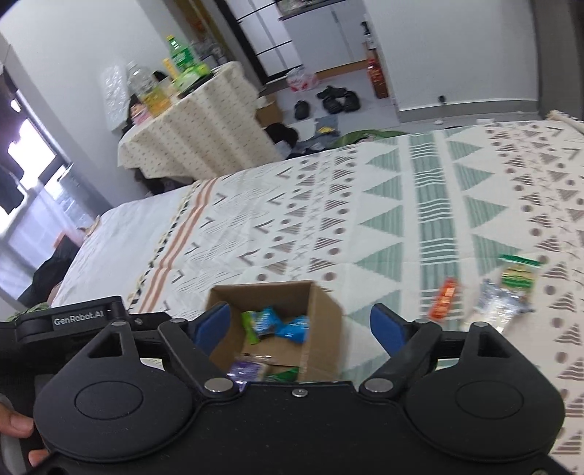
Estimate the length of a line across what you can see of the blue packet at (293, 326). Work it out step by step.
Actual size ≈ 2.9 cm
Opposite edges: (289, 339), (297, 317)
Apparent size = sqrt((297 - 289)^2 + (339 - 317)^2) = 23 px
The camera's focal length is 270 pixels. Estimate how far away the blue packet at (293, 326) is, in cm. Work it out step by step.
Depth = focal length * actual size / apparent size = 270 * 2.9 / 23 = 34.0 cm
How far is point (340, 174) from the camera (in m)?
0.551
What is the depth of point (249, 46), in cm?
261.6
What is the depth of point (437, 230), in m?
0.371
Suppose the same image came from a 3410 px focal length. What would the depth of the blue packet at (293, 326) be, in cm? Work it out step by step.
Depth = focal length * actual size / apparent size = 3410 * 2.9 / 23 = 430.0 cm
